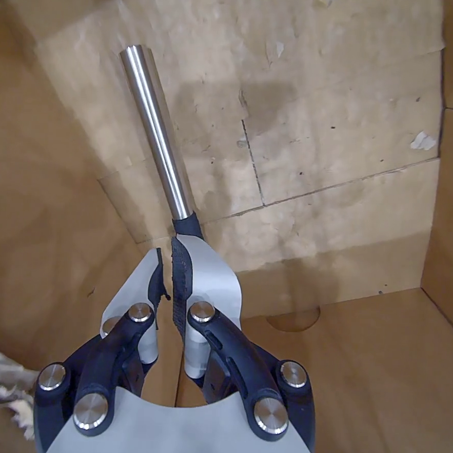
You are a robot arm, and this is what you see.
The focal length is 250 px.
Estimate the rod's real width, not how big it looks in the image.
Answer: I'd put it at 0.6 inches.
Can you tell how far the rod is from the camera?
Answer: 5.8 inches, roughly.
